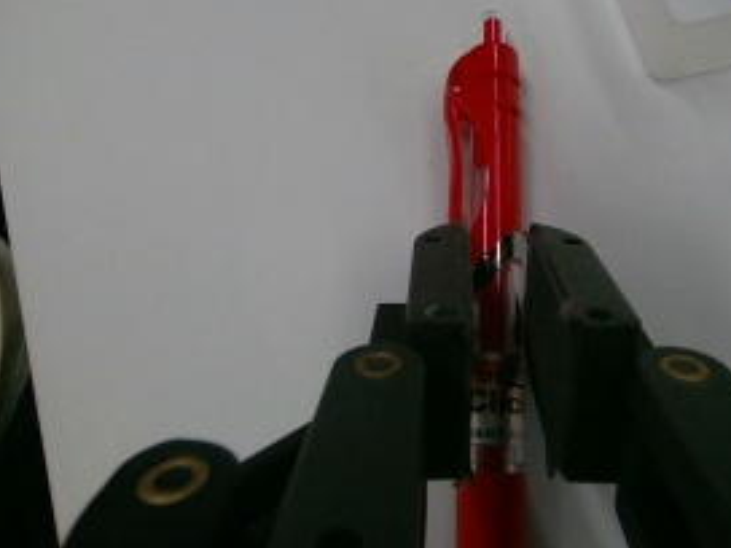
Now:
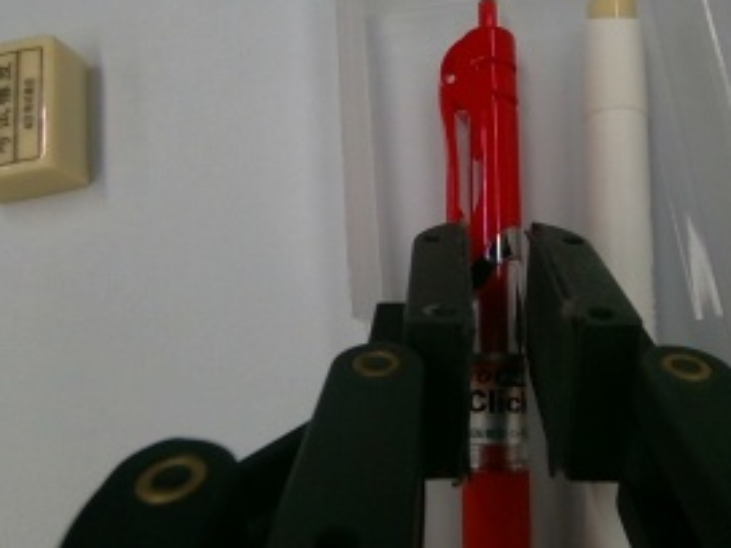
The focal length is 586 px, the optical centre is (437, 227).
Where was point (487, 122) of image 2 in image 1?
moved
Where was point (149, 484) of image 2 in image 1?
on the gripper
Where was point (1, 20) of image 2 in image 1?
out of view
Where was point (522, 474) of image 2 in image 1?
on the gripper
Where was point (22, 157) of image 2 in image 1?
out of view
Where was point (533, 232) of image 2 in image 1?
on the gripper
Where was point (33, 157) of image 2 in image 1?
out of view
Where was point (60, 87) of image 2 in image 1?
out of view
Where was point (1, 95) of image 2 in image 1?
out of view
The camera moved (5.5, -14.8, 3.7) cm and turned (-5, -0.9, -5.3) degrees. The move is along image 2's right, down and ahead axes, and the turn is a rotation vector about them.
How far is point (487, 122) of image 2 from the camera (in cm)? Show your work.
Same point in image 1: it moved, so can't triangulate
Depth ~ 9.5 cm
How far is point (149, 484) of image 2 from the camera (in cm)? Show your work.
Same point in image 1: it moves with the camera, so can't triangulate
Depth ~ 5.4 cm
